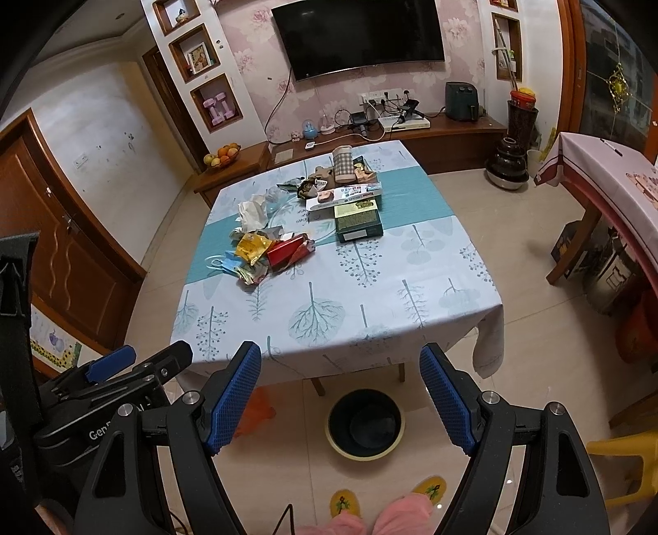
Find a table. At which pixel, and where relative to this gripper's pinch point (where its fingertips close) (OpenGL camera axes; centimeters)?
(329, 305), offset (-1.8, 0.0, -30.3)

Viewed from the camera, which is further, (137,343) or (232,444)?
(137,343)

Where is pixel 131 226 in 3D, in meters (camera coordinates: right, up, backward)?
(-1.965, 0.540, -1.747)

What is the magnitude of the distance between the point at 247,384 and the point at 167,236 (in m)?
2.610

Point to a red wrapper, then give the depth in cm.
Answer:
(287, 250), 47.8 cm

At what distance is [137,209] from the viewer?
1824mm

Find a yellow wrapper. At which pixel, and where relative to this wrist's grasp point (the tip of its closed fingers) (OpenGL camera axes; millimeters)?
[253,246], offset (-176, 112, -362)

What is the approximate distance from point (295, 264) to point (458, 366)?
2.656ft

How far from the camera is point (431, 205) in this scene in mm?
524

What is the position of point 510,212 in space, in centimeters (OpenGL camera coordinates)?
(113.0, 47.3, -135.1)

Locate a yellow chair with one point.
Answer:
(628, 448)

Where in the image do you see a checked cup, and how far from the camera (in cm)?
(342,165), 57.7 cm

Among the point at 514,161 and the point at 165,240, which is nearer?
the point at 514,161

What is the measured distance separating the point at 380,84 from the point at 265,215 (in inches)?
64.53

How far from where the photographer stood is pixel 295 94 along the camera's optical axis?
143.0 centimetres

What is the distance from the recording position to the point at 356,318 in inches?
16.03

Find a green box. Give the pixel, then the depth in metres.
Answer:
[358, 220], 0.493 metres

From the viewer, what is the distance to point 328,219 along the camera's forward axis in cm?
56.2

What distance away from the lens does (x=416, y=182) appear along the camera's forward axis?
58.8 centimetres

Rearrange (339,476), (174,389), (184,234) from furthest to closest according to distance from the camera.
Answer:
1. (184,234)
2. (174,389)
3. (339,476)

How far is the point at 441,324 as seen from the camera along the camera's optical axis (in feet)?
1.242

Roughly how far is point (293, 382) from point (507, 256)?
127.2 centimetres

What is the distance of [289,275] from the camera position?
48.9 cm
